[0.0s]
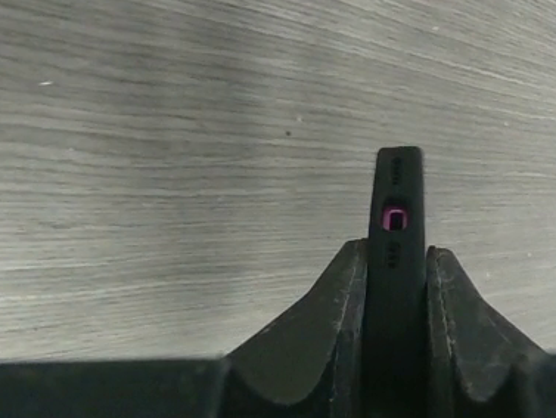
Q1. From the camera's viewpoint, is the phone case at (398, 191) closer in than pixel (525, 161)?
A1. Yes.

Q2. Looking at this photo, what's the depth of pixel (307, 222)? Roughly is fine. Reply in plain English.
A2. I'd say 28 centimetres.

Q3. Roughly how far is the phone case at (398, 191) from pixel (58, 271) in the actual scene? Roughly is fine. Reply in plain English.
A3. 13 centimetres

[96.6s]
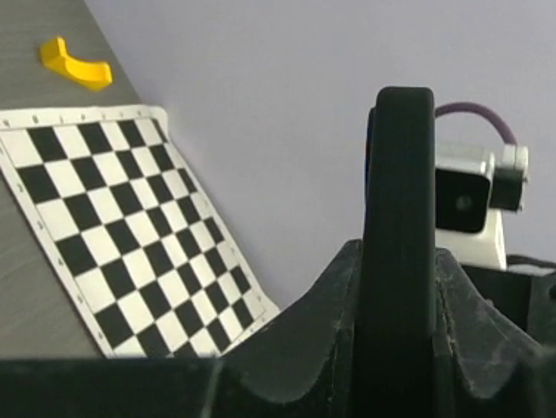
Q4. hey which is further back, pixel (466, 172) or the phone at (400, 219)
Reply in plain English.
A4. That would be pixel (466, 172).

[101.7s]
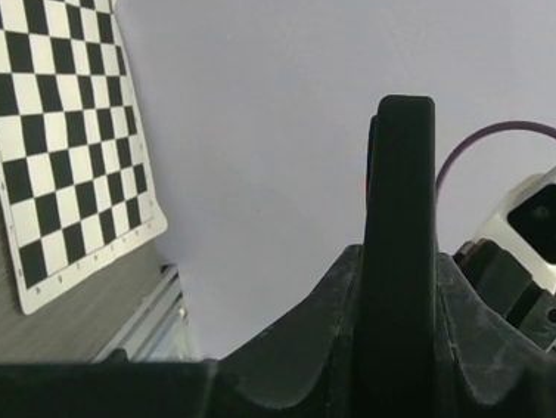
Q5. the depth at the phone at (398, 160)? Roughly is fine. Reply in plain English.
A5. The depth is 12 centimetres.

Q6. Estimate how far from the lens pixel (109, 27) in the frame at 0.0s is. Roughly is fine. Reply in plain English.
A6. Around 20 centimetres.

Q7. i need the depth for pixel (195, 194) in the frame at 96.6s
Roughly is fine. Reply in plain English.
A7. Somewhere near 88 centimetres.

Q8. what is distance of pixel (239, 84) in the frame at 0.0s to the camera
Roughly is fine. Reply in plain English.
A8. I'd say 23 centimetres.

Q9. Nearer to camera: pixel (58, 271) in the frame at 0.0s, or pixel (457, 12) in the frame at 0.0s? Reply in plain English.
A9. It looks like pixel (58, 271) in the frame at 0.0s is nearer.

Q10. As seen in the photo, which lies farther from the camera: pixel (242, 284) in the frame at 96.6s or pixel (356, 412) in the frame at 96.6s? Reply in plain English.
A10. Pixel (242, 284) in the frame at 96.6s, by depth.

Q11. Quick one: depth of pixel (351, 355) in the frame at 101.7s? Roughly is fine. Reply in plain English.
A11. Close to 9 centimetres.

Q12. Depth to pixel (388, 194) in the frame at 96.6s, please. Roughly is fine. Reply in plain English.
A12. Approximately 11 centimetres.

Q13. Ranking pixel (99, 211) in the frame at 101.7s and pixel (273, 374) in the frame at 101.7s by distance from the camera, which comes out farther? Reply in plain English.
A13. Pixel (99, 211) in the frame at 101.7s is deeper.

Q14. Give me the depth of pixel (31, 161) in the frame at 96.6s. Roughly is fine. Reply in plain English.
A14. Depth: 65 centimetres.

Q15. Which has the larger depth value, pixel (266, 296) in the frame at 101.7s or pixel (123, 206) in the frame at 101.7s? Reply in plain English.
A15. Pixel (266, 296) in the frame at 101.7s, I'd say.

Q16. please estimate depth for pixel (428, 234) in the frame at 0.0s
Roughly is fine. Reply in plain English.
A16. Its depth is about 33 centimetres.

